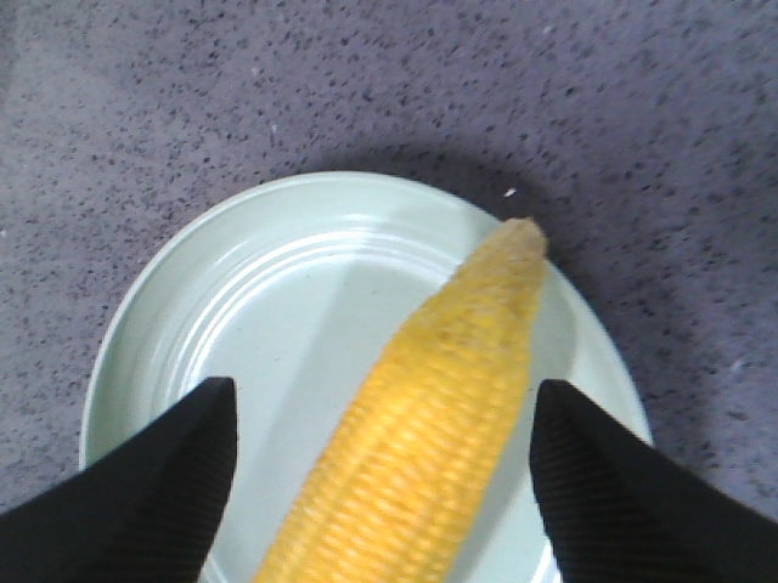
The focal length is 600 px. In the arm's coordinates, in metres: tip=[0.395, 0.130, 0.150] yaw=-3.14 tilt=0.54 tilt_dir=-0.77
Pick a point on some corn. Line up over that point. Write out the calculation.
Corn: at (384, 509)
Spot straight below the gripper: (436, 395)
Gap right in the image ≈ -0.012 m
Gap up in the image ≈ -0.029 m
Image right, in the arm's axes = (cos(yaw), sin(yaw)) = (cos(-3.14), sin(-3.14)) = (-1.000, -0.002)
Image up, in the arm's axes = (-sin(yaw), cos(yaw)) = (0.002, -1.000)
Move = gap right × image right + gap up × image up = -0.012 × (-1.000, -0.002) + (-0.029) × (0.002, -1.000) = (0.012, 0.029) m
Target = tip + move = (0.395, 0.130) + (0.012, 0.029) = (0.407, 0.159) m
Length of the move = √(0.012² + 0.029²) = 0.031 m
Lined up to begin with (within 0.02 m)? 0.031 ≥ 0.02, so no
